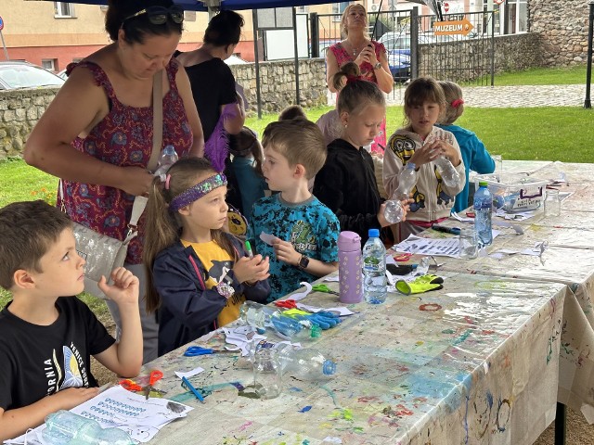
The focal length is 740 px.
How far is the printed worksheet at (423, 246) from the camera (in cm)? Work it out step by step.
Edges: (394, 246), (460, 250)
Actual span across the line of sight ~ 29.7 cm
Span in the image = sqrt((460 - 394)**2 + (250 - 246)**2) = 66 px
Distance = focal length * actual span / span in the image = 740 * 29.7 / 66 = 333.0 cm
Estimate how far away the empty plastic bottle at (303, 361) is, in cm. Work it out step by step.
Edges: (276, 355), (336, 369)
Actual span across the line of sight ~ 17.0 cm
Span in the image = sqrt((336 - 276)**2 + (369 - 355)**2) = 62 px
Distance = focal length * actual span / span in the image = 740 * 17.0 / 62 = 202.9 cm
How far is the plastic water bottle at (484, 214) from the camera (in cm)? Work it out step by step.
Edges: (483, 181), (483, 247)
Actual span across the line of sight ~ 30.6 cm
Span in the image = 247 - 181 = 66 px
Distance = focal length * actual span / span in the image = 740 * 30.6 / 66 = 343.1 cm
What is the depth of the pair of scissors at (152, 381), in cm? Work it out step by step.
Edges: (162, 372), (145, 397)
Actual span across the line of sight ~ 8.5 cm
Span in the image = sqrt((162 - 145)**2 + (397 - 372)**2) = 30 px
Distance = focal length * actual span / span in the image = 740 * 8.5 / 30 = 209.7 cm
